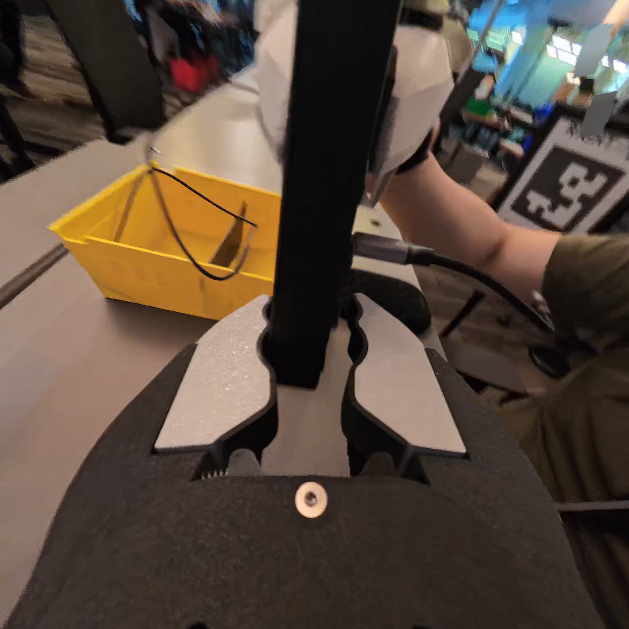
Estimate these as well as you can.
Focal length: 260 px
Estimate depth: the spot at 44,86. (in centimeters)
About 256.9 centimeters
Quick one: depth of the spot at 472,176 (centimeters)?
About 381.1 centimeters
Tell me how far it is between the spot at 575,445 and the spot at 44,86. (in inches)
About 173.0 inches
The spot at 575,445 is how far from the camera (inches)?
About 12.0 inches
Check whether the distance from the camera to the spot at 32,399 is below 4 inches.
No
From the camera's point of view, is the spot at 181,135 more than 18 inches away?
Yes
